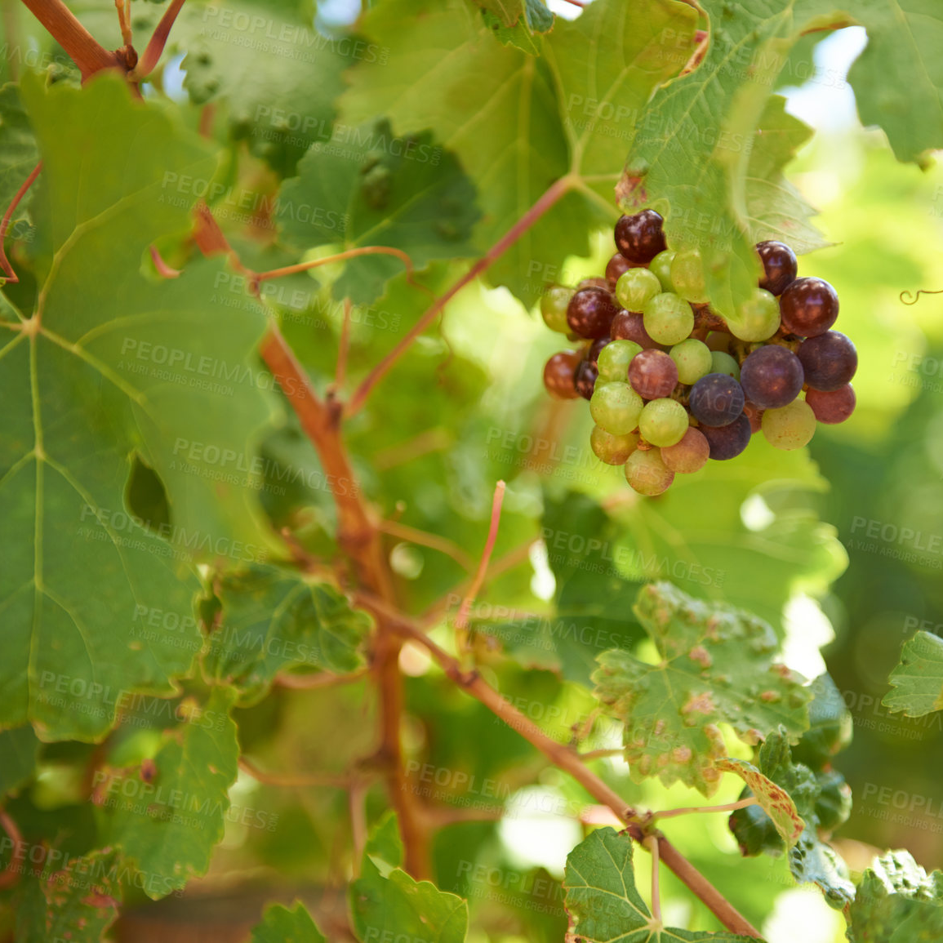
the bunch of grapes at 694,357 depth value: 11.9 inches
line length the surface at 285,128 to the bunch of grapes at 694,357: 7.2 inches
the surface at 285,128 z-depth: 15.1 inches
